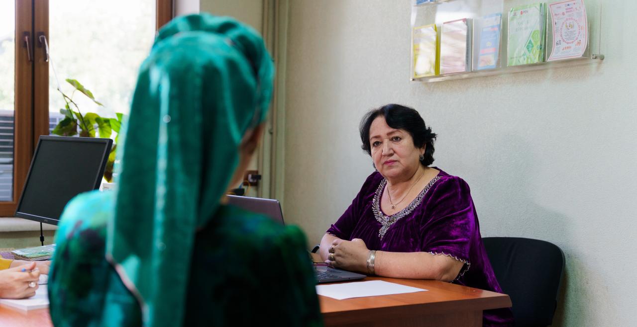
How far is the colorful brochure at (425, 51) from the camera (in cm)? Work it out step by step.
Opposite edges: (426, 24), (426, 77)
Real span ≈ 24.7 cm
Span in pixels = 77 - 24 = 53 px
Focal length ≈ 600 px
Distance = focal length · real span / span in pixels = 600 · 24.7 / 53 = 279.6 cm
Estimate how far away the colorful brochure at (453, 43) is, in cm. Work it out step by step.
Opposite edges: (455, 19), (455, 73)
Real span ≈ 24.0 cm
Span in pixels = 73 - 19 = 54 px
Distance = focal length · real span / span in pixels = 600 · 24.0 / 54 = 266.7 cm
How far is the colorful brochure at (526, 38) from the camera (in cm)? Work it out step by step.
Opposite edges: (526, 5), (526, 64)
Real span ≈ 23.4 cm
Span in pixels = 64 - 5 = 59 px
Distance = focal length · real span / span in pixels = 600 · 23.4 / 59 = 238.0 cm
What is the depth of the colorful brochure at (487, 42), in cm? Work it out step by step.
Opposite edges: (488, 14), (486, 69)
Real span ≈ 23.1 cm
Span in pixels = √((488 - 486)² + (69 - 14)²) = 55 px
Distance = focal length · real span / span in pixels = 600 · 23.1 / 55 = 252.0 cm
